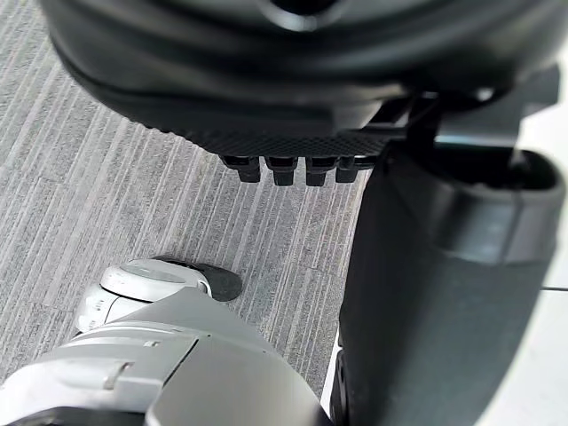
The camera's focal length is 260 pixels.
**Question:** Could you estimate how far pixel (172, 186) is from the camera? Report lengths in cm. Tell me briefly.
**Answer:** Its depth is about 58.6cm.

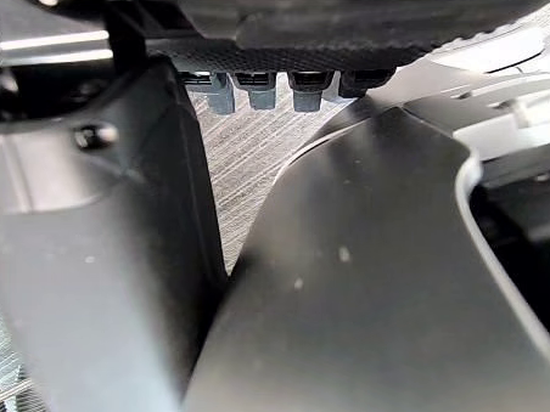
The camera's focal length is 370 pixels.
**Question:** Could you estimate how far pixel (27, 300) is from the camera? Report lengths in cm. Tell me briefly.
**Answer:** Its depth is about 5.2cm.

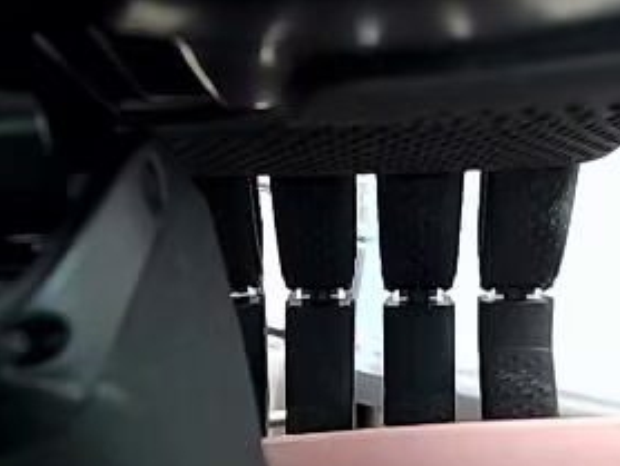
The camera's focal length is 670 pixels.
**Question:** Could you estimate how far pixel (440, 259) is from the camera? Report lengths in cm. Tell me briefly.
**Answer:** Its depth is about 12.8cm.

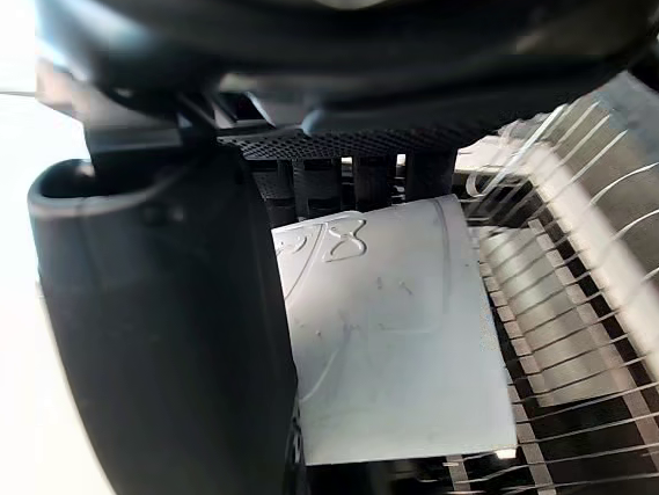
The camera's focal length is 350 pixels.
**Question:** Could you estimate how far pixel (351, 321) is from the camera? Report lengths in cm. Tell me briefly.
**Answer:** Its depth is about 8.5cm.

